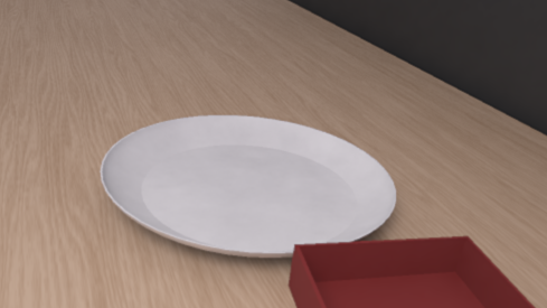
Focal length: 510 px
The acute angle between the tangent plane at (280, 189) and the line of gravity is 90°.
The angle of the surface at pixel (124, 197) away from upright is 58°.
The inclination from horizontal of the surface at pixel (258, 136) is 29°.
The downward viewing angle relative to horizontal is 25°.
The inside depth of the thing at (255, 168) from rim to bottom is 0.8 in.
